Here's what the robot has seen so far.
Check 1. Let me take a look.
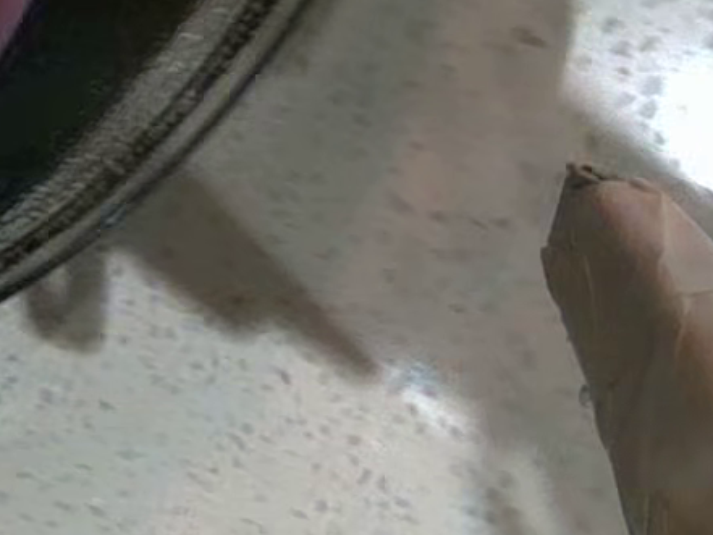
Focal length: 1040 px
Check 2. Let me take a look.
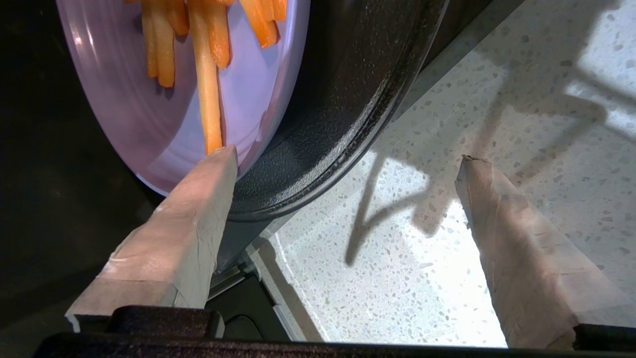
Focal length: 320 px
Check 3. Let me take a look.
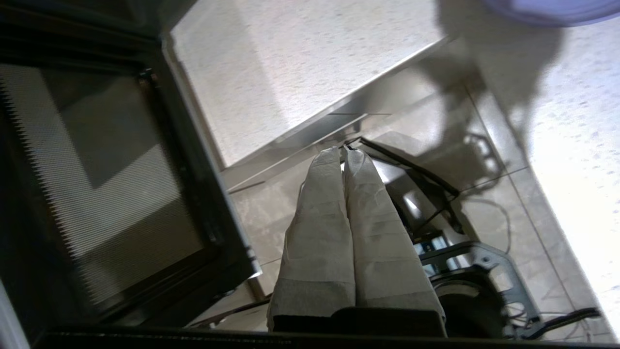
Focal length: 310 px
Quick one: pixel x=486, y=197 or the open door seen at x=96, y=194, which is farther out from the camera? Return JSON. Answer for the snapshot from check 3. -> {"answer": "pixel x=486, y=197"}
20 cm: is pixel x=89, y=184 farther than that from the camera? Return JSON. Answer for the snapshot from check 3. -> {"answer": true}
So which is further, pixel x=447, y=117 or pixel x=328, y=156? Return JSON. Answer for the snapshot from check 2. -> {"answer": "pixel x=447, y=117"}
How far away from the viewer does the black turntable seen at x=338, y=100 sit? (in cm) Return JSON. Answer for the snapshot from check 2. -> {"answer_cm": 12.0}
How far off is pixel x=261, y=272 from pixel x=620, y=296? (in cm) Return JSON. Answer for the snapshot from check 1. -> {"answer_cm": 11.1}
